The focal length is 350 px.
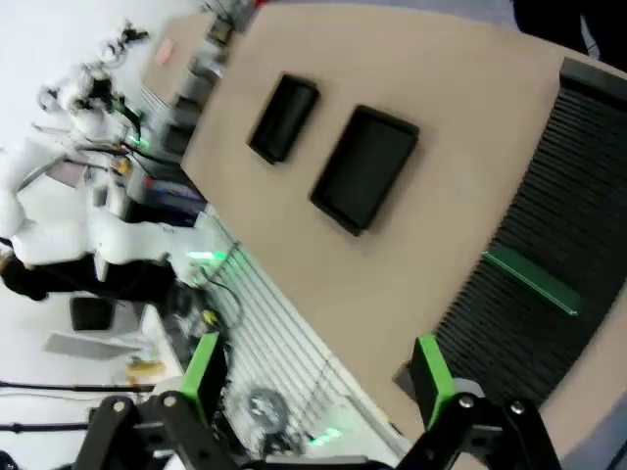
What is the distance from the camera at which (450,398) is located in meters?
0.09

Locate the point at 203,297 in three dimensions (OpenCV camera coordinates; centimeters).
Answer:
(-36.5, 17.4, 111.1)

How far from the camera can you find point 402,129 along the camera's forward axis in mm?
514

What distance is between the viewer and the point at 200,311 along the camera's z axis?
1.07m

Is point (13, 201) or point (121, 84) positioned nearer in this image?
point (13, 201)

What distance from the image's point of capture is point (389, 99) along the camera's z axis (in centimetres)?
55.5

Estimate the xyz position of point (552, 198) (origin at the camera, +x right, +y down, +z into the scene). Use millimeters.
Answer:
(285, -55, 348)

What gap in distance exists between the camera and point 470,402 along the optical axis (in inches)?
3.53

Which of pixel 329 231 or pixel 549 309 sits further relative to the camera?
pixel 329 231

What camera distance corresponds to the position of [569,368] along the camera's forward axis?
305mm

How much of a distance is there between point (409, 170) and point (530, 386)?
1.152ft

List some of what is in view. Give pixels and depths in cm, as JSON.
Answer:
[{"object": "rack", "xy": [579, 196], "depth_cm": 32.2}, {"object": "tray", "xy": [364, 165], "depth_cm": 57.3}, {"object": "BCB", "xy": [528, 279], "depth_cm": 33.6}]

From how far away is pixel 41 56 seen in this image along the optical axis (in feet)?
6.60

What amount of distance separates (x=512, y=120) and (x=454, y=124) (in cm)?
9.1

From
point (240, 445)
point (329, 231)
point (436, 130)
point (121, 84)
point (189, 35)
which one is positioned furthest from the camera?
point (121, 84)

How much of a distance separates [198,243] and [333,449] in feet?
2.40

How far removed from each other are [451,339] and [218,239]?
0.85m

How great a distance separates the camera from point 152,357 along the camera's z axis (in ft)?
4.19
